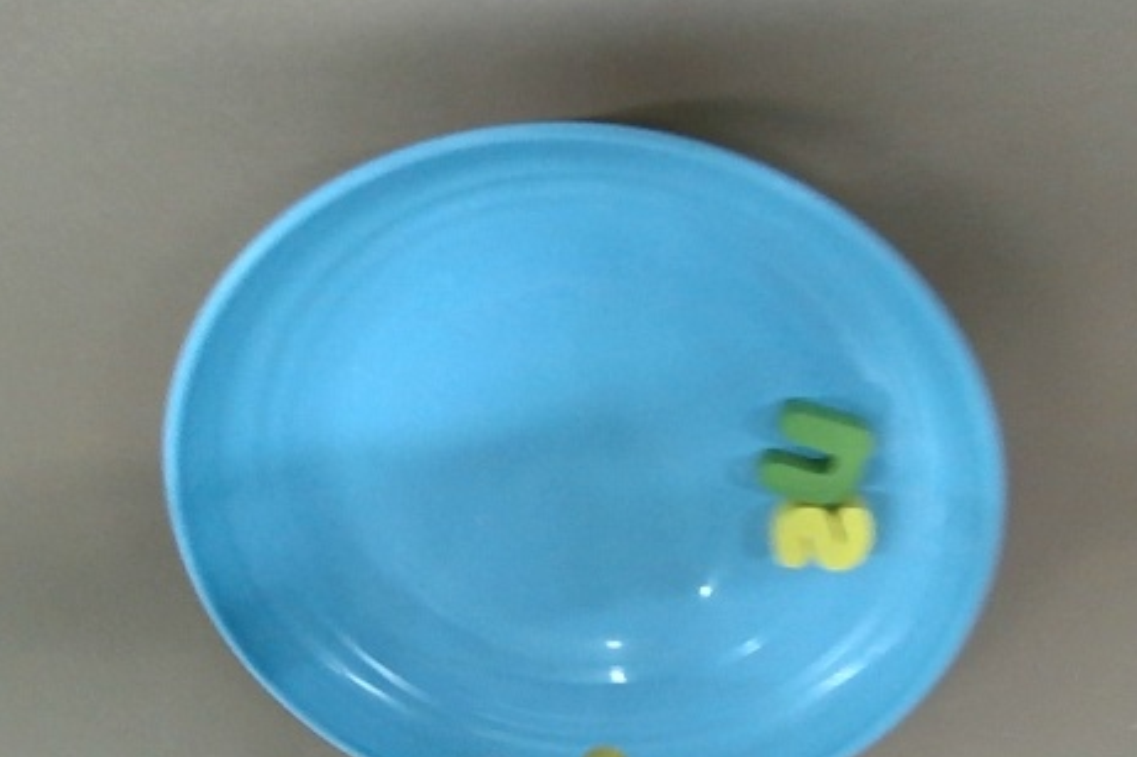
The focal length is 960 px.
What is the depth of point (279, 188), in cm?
21.6
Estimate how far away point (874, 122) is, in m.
0.205
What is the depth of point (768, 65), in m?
0.200
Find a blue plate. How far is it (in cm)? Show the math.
Position in the image: (477, 395)
Endpoints: (165, 435), (1002, 490)
Size in pixels = √((1002 - 165)² + (490 - 435)²) = 839 px
Real size ≈ 19.2 cm
Distance from the camera = focal length × real size / size in pixels = 960 × 19.2 / 839 = 22.0 cm
